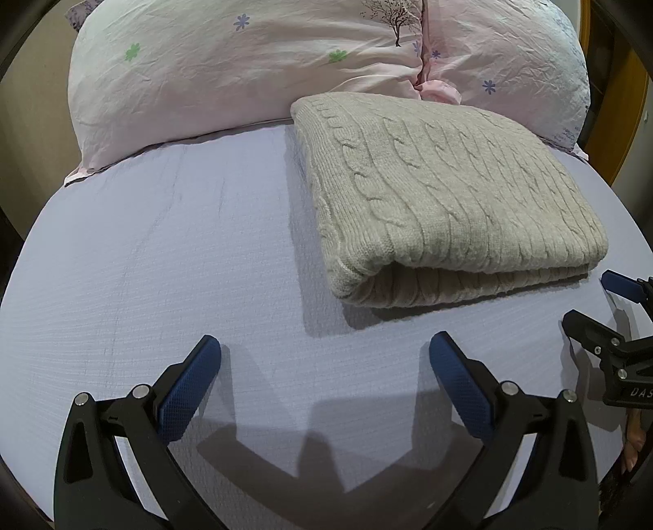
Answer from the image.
lavender bed sheet in frame ... Yes
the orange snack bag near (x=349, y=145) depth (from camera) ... Orange snack bag not visible
pixel (x=426, y=98) depth estimate ... 27.7 cm
